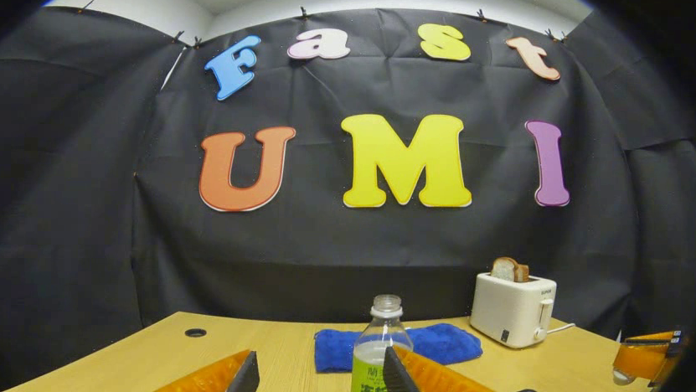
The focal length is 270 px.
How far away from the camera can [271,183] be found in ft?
2.198

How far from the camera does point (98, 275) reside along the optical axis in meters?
0.459

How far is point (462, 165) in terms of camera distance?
25.76 inches

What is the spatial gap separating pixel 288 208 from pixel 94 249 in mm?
586

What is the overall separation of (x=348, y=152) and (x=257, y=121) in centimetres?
30.0

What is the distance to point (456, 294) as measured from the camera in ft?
1.975

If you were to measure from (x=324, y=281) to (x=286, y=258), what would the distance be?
0.377 feet

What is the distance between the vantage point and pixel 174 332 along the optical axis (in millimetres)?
434

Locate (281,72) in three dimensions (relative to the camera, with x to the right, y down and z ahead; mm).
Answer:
(-201, -479, 783)

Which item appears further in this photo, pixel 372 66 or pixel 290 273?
pixel 372 66

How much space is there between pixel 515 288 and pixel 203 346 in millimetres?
655

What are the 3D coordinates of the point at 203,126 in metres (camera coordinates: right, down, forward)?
(-0.447, -0.276, 0.741)

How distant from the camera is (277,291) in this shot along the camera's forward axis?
607 millimetres

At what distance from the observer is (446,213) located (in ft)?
2.061

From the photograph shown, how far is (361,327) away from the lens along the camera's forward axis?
55.7 centimetres

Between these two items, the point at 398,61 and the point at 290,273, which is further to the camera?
the point at 398,61

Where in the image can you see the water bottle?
(372, 372)
